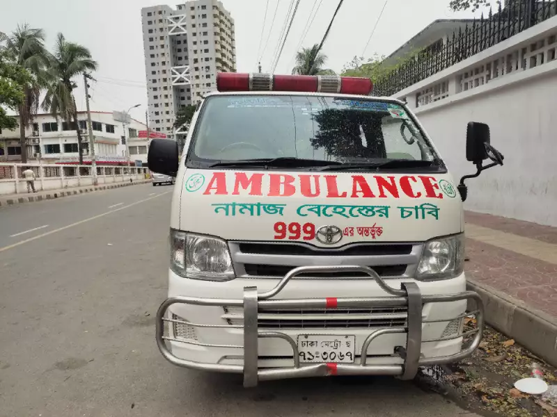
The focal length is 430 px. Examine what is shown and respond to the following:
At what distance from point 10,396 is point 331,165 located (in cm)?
246

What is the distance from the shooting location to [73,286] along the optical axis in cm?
500

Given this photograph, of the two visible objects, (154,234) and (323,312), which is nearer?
(323,312)

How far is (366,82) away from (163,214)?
29.6 feet

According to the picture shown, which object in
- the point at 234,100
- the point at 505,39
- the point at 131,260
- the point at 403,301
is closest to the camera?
the point at 403,301

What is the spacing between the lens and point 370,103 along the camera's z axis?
3426 millimetres

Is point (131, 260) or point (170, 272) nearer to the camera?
point (170, 272)

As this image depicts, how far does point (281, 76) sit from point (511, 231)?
507cm

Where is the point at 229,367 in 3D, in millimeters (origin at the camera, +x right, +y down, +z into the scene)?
(-254, 822, 2215)

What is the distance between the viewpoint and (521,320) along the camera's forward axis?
344 centimetres

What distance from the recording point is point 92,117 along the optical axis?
57.6 metres

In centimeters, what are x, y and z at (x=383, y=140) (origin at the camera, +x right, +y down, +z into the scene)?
(78, -50, 315)

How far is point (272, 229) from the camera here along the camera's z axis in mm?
2258

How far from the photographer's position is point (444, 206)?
7.97 feet

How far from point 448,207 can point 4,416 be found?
2.80 meters

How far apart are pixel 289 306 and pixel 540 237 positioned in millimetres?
5740

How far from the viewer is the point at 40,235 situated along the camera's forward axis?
8609mm

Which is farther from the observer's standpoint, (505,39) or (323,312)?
(505,39)

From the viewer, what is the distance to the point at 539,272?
4.63 m

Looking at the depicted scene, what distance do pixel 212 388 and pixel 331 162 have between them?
161 centimetres

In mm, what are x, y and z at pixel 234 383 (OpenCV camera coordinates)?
(-277, 1119, 2727)

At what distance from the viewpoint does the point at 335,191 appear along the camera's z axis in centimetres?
238

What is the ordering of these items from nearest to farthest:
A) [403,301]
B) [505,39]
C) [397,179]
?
[403,301]
[397,179]
[505,39]
